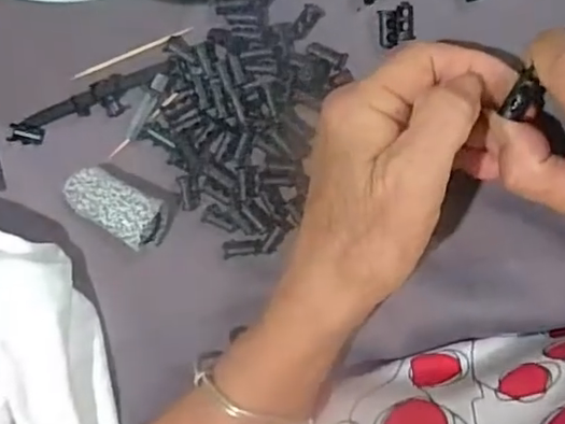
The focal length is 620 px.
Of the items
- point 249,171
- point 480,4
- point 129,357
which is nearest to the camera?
point 480,4

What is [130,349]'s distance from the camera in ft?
1.064

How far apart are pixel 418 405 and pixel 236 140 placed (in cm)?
14.0

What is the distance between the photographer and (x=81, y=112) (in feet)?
0.983

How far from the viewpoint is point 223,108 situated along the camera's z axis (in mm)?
287

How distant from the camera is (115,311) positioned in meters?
0.320

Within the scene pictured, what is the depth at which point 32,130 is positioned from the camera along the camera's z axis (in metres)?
0.307

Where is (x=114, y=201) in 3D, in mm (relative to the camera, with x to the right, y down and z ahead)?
(-75, -5, 293)

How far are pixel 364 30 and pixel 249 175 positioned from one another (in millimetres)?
86

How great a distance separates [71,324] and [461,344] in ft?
0.597

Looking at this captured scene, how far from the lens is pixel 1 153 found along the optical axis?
312 millimetres

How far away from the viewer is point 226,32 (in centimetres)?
27.9

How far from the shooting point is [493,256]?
0.918 ft

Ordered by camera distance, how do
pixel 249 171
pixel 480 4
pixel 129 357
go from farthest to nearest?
pixel 129 357 → pixel 249 171 → pixel 480 4

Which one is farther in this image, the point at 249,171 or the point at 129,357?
the point at 129,357

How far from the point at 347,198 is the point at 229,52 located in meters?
0.102

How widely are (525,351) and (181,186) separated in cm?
17.2

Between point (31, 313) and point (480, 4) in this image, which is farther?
point (31, 313)

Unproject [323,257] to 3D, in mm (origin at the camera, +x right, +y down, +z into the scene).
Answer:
(15, 16, 228)

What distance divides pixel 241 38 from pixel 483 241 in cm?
14.5

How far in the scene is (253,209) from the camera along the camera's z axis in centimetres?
29.5

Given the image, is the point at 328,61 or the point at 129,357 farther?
the point at 129,357

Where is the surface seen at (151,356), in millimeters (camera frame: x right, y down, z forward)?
(-63, 70, 321)
